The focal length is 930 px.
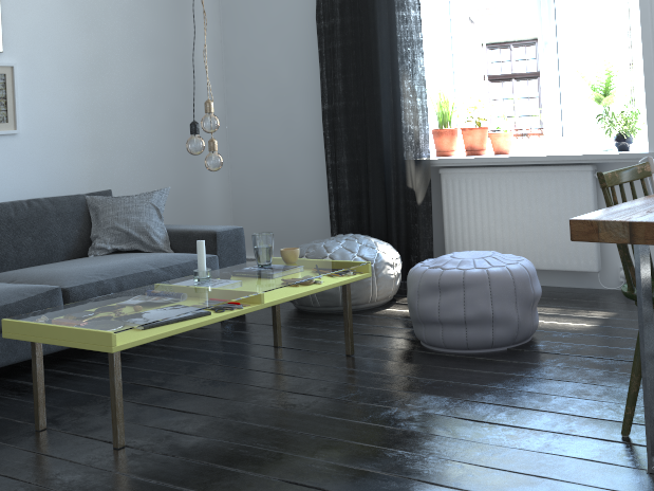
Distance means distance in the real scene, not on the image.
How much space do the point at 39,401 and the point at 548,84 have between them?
11.5 ft

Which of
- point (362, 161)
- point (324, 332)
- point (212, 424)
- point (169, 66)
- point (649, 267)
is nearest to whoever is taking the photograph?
point (649, 267)

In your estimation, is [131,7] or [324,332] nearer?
[324,332]

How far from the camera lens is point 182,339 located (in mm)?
4825

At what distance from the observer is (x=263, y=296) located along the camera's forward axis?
12.0 feet

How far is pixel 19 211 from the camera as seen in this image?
200 inches

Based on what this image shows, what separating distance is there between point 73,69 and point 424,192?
2259 millimetres

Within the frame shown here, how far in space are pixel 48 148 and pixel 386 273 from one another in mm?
2147

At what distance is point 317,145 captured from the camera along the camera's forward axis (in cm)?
624

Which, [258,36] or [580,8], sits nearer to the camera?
[580,8]

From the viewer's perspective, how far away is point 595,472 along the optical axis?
270 centimetres

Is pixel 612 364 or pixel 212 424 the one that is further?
pixel 612 364

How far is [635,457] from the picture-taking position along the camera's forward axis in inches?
110

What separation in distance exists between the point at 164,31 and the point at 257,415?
352cm

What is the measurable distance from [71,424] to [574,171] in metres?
2.96

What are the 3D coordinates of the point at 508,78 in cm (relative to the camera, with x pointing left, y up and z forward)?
(-116, 105, 580)

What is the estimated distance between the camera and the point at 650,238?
8.03ft

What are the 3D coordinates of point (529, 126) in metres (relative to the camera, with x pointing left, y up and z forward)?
(-1.28, 0.74, 5.76)

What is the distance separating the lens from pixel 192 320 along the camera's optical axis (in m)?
3.45

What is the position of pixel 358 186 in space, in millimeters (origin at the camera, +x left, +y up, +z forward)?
(-199, 368, 5895)

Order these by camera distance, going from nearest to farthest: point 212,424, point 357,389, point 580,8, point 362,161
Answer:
point 212,424 → point 357,389 → point 580,8 → point 362,161

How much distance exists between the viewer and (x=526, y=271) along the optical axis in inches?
163

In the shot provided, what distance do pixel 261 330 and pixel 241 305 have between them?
1.27 metres
